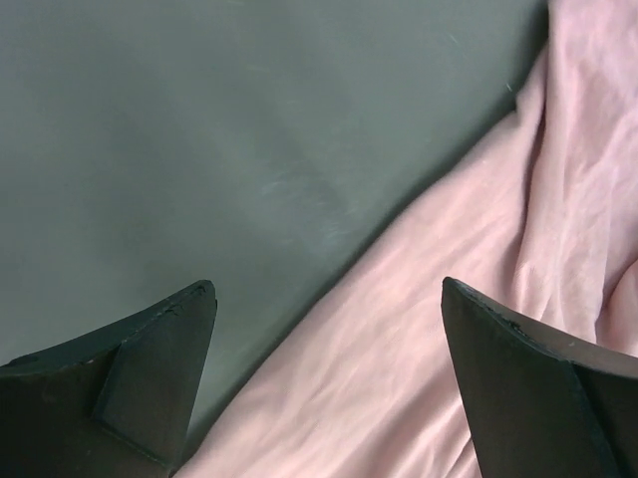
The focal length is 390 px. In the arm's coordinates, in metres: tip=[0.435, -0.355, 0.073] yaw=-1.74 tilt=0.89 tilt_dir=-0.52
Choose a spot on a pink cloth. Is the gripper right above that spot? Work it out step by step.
Pink cloth: at (532, 221)
Where the gripper would land: (294, 275)
Error right in the picture ~ 0.129 m
Error up in the picture ~ 0.025 m
Picture right, in the arm's axes = (cos(yaw), sin(yaw)) = (cos(-1.74), sin(-1.74)) = (-0.168, -0.986)
Picture up, in the arm's axes = (-sin(yaw), cos(yaw)) = (0.986, -0.168)
Move = error right * picture right + error up * picture up = 0.129 * (-0.168, -0.986) + 0.025 * (0.986, -0.168) = (0.003, -0.131) m
Goal = tip + move = (0.435, -0.355) + (0.003, -0.131) = (0.438, -0.486) m
Distance to move = sqrt(0.003**2 + (-0.131)**2) = 0.131 m
Lined up (within 0.02 m)? 0.131 >= 0.02, so no
